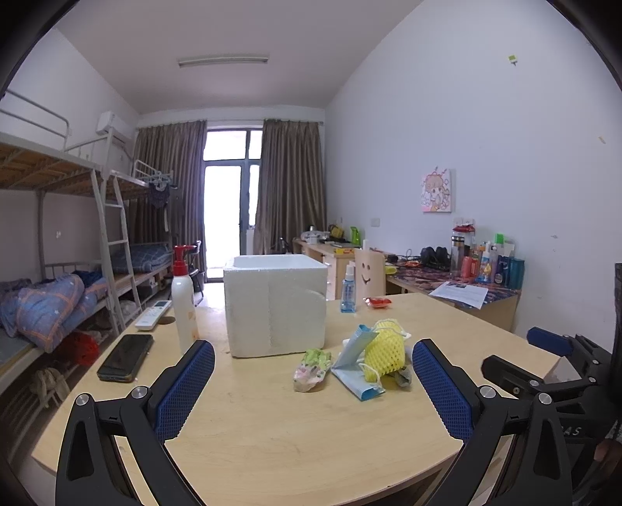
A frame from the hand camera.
Should a planner that only sees the left half of the picture be able to grasp the white remote? yes
Which image half, right or left, should the arm drop a lid in so it is on the other side from the white remote? right
